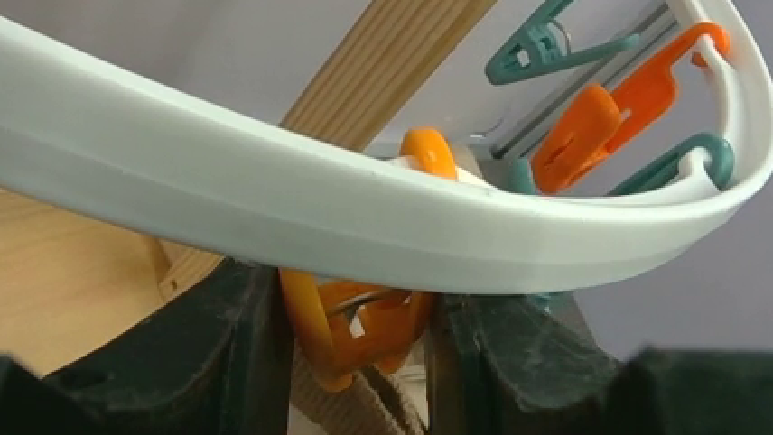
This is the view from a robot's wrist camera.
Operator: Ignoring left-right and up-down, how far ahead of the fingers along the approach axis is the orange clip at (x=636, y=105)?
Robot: approx. 75 millimeters
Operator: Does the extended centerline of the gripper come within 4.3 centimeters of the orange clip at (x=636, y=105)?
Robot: no
